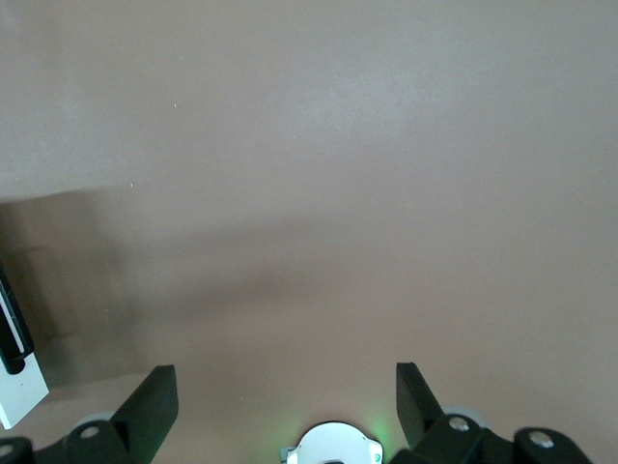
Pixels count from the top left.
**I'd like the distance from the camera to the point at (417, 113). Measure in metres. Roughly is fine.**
approximately 0.60 m

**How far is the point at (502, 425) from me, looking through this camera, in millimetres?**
approximately 714 mm

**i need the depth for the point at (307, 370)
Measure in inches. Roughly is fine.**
approximately 27 in

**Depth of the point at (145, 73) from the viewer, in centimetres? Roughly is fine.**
approximately 59 cm

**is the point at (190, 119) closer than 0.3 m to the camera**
no

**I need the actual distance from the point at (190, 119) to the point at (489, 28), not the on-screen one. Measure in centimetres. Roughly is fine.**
approximately 49 cm

